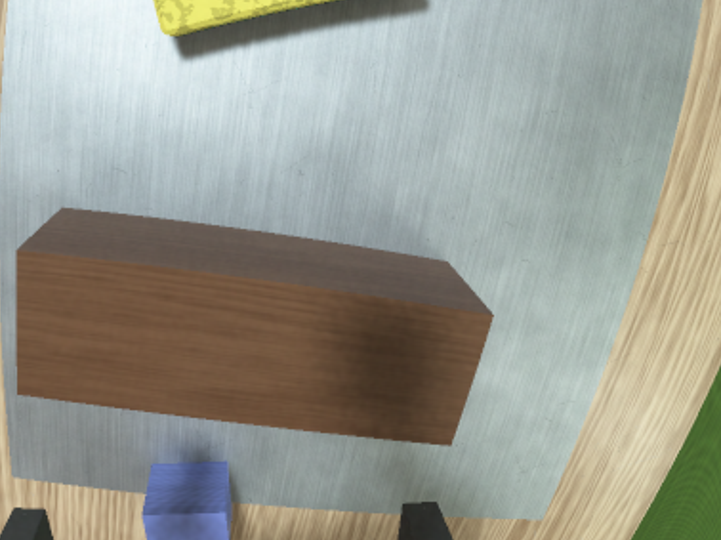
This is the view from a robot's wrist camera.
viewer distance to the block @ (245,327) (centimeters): 22.4
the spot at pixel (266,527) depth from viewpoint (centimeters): 33.0
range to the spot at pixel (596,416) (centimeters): 33.9
